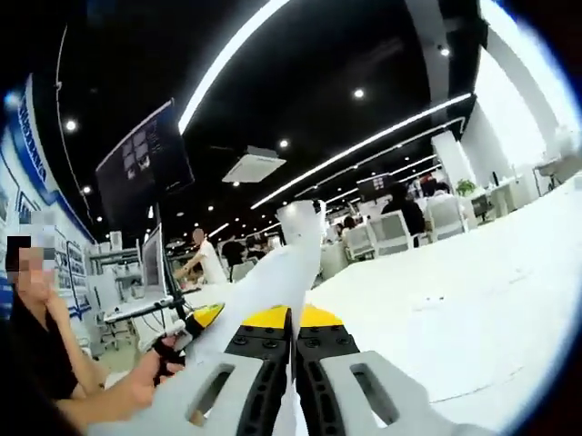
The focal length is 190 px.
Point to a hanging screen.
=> <141, 163>
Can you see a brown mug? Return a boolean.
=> false
